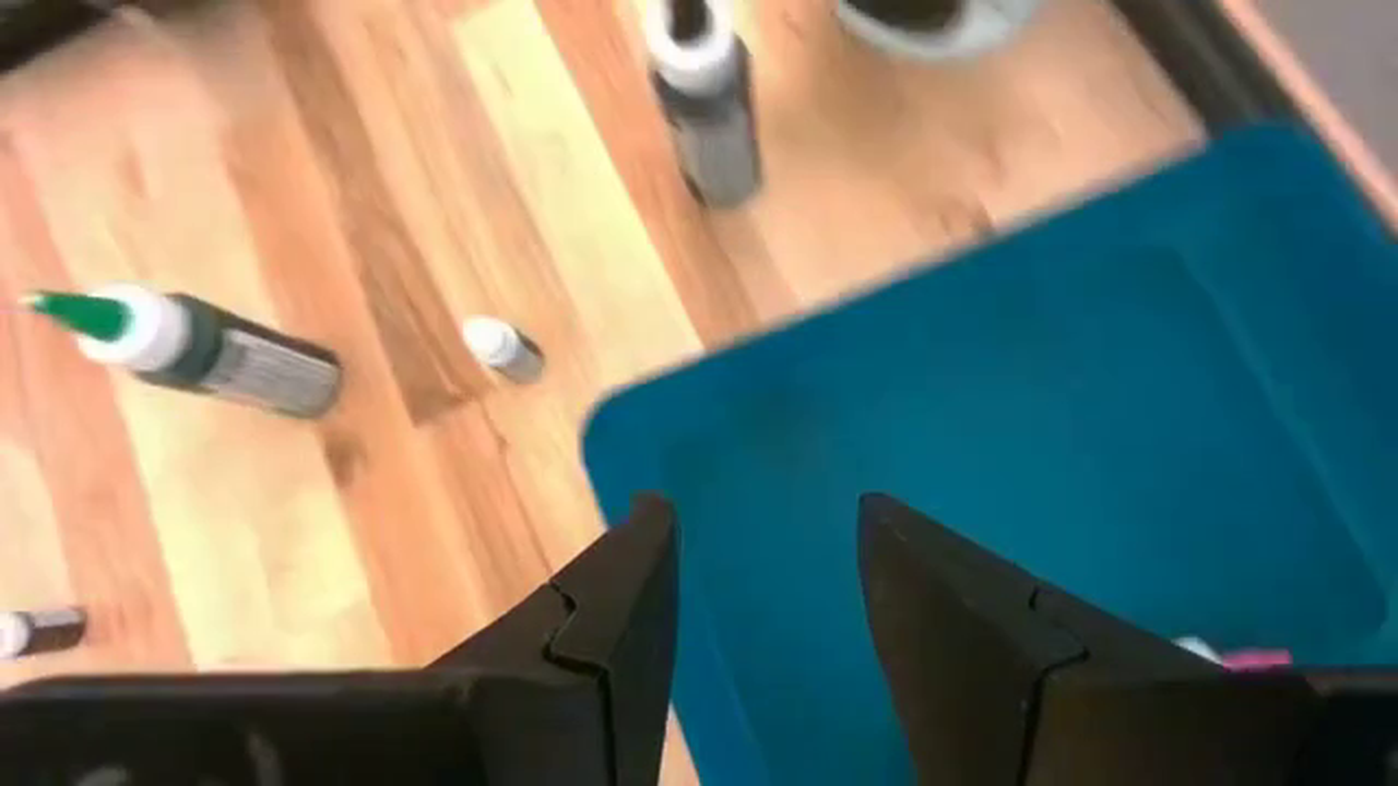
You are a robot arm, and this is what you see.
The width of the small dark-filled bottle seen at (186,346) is 3 cm.
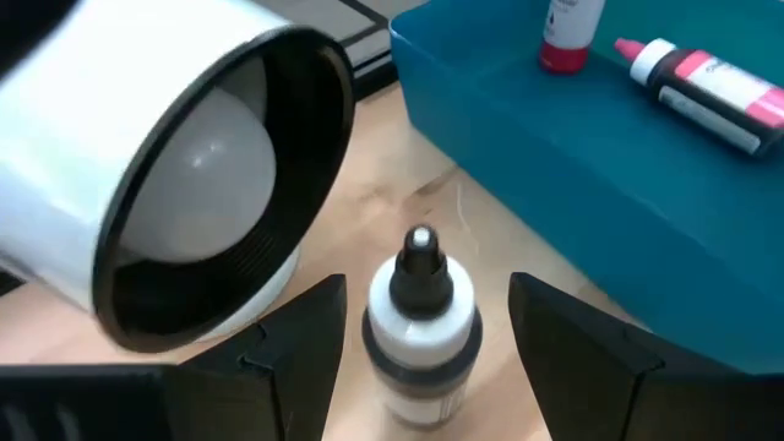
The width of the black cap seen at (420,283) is 1 cm.
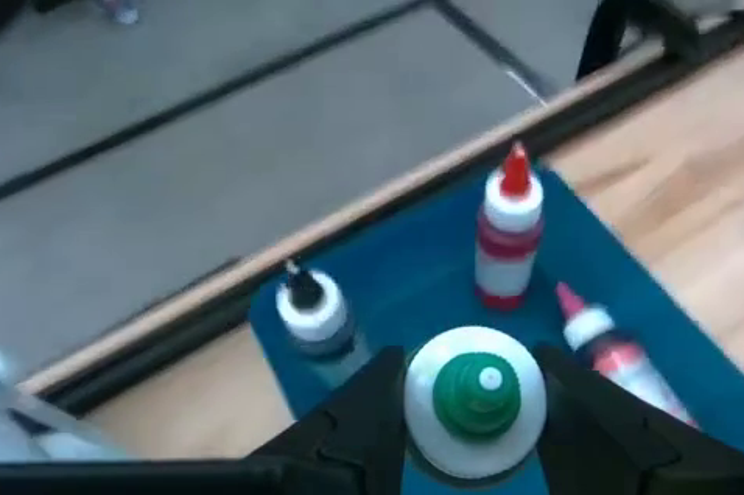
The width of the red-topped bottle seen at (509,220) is 3 cm.
